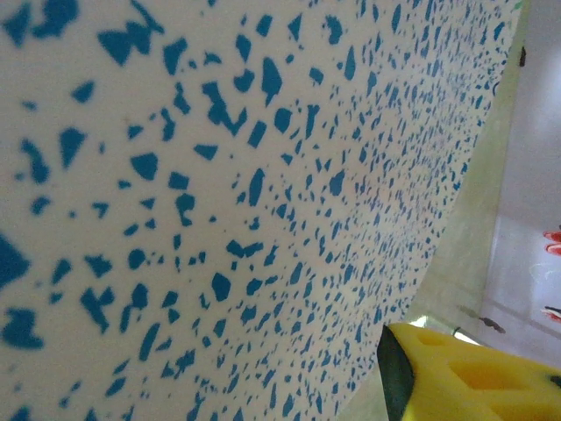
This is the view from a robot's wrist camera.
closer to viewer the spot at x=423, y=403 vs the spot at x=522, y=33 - The spot at x=423, y=403
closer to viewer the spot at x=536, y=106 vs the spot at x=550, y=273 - The spot at x=536, y=106
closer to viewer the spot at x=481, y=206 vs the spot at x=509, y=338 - The spot at x=481, y=206
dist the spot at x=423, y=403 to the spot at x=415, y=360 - 0.8 cm
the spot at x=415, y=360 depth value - 7.0 cm
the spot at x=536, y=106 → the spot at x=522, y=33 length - 6.9 cm
